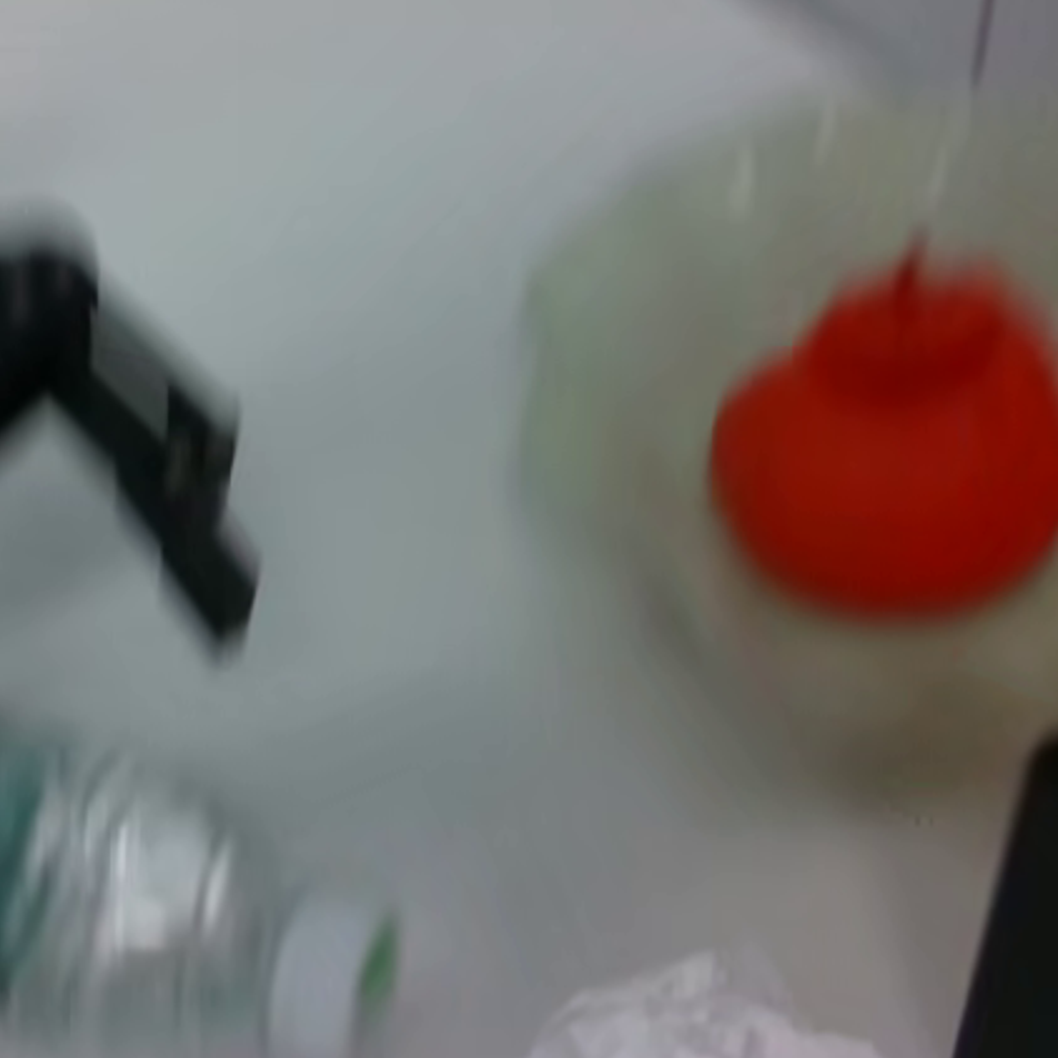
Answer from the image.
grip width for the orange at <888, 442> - 3.4 inches
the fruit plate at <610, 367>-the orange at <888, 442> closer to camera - The orange
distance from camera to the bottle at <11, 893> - 12.8 inches
